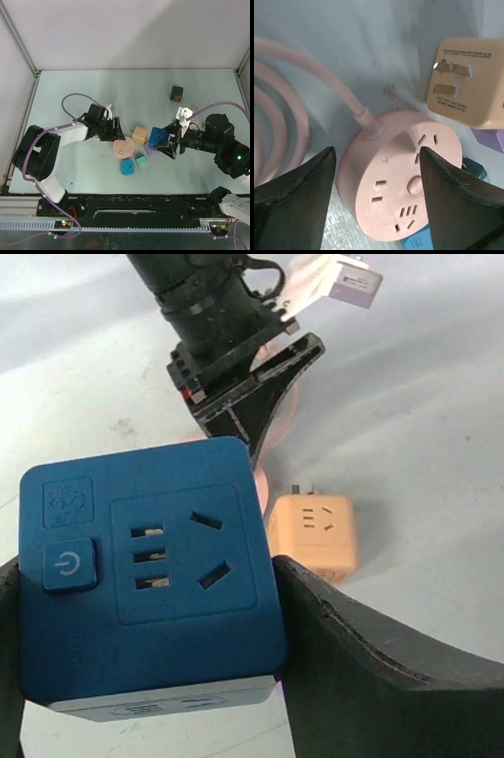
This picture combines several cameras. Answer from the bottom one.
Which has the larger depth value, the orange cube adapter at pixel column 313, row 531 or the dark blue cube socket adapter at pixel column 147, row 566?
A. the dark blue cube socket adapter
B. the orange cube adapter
B. the orange cube adapter
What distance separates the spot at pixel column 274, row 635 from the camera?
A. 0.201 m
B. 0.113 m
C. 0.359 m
B. 0.113 m
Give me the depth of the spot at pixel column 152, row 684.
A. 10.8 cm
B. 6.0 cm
A. 10.8 cm
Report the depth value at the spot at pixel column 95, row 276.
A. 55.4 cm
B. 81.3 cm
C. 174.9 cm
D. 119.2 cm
A. 55.4 cm
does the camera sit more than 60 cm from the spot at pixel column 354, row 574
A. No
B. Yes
A. No
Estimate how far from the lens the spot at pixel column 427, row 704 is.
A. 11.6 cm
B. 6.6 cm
B. 6.6 cm
